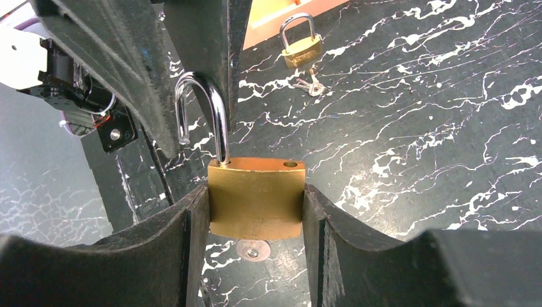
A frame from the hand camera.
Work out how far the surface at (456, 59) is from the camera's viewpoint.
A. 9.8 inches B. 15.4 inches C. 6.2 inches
B. 15.4 inches
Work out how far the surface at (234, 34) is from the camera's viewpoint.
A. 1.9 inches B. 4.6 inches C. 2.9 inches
B. 4.6 inches
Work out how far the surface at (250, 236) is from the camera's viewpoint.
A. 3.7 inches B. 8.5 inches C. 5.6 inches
C. 5.6 inches
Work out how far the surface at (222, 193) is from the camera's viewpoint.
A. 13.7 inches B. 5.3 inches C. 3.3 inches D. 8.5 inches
B. 5.3 inches
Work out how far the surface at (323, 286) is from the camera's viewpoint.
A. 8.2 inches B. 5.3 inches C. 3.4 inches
C. 3.4 inches
